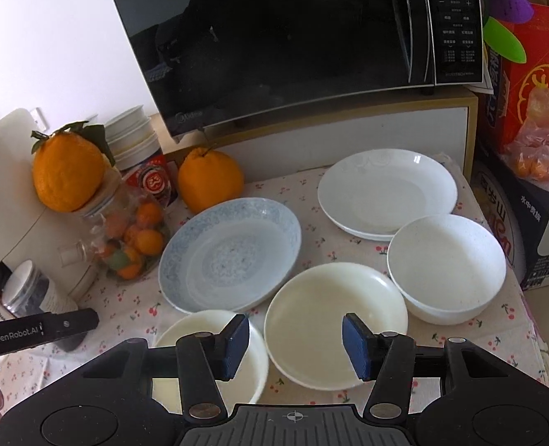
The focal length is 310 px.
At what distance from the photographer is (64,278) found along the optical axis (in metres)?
0.349

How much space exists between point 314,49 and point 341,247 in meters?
0.234

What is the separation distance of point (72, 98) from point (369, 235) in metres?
0.628

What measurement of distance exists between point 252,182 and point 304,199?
101 mm

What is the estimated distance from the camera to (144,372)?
0.070 meters

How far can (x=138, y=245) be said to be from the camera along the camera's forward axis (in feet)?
1.230

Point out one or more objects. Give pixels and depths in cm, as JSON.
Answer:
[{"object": "blue patterned plate", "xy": [231, 253], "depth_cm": 36.4}, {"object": "cherry-print table", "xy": [497, 333], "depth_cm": 19.9}, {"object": "white speckled bowl", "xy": [446, 267], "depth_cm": 26.6}, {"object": "white plate", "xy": [386, 195], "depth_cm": 37.0}]

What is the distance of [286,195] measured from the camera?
0.420m

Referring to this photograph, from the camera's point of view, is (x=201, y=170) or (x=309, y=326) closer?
(x=309, y=326)

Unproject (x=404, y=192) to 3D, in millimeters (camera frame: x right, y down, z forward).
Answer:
(163, -40, 365)

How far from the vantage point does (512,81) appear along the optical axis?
1.263 feet

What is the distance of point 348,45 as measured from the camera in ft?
1.033

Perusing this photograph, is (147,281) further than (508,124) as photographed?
No

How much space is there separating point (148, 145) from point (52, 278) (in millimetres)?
227

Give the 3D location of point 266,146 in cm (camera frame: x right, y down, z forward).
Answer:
(-1.3, -11.5, 45.4)

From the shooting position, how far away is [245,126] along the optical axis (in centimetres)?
45.0

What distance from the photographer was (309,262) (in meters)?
0.324
